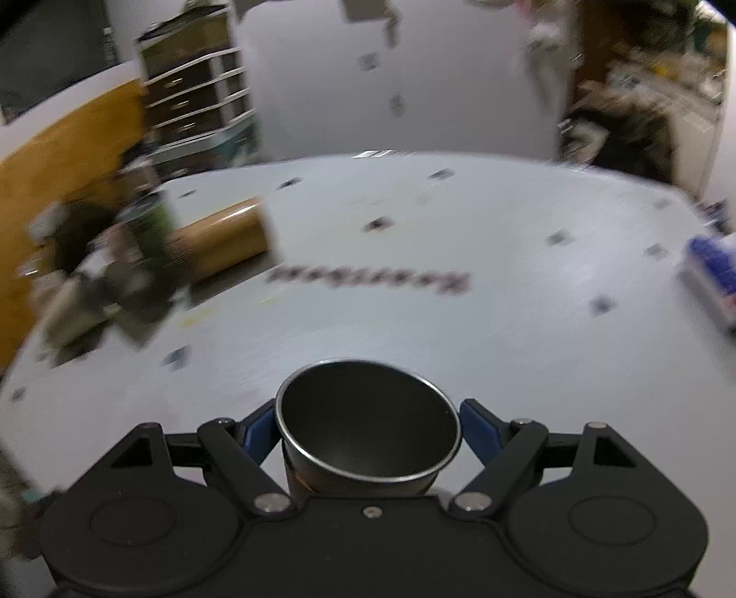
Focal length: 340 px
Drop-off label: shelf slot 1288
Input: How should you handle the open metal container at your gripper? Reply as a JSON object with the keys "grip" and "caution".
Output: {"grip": "close both fingers evenly around its sides", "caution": "keep it upright and avoid squeezing too hard"}
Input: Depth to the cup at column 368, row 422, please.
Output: 5.9 inches
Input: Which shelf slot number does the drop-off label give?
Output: Slot 1288
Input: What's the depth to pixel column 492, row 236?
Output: 15.7 inches
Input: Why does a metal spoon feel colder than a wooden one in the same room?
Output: Metal conducts heat away from your hand faster than wood does.
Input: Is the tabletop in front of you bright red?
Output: No, it's whitish.
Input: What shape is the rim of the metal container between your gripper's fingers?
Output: Round
